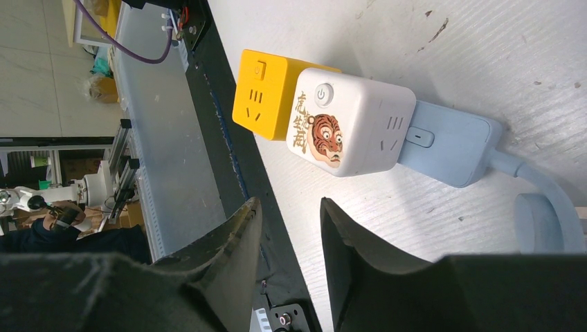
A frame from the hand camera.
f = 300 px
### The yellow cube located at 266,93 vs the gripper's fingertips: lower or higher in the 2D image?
higher

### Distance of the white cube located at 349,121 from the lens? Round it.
16 centimeters

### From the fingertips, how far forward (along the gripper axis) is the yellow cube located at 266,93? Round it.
9 centimeters

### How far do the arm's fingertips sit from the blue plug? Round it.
10 centimeters

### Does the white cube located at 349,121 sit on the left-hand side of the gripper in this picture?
no

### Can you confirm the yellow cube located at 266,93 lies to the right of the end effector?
no

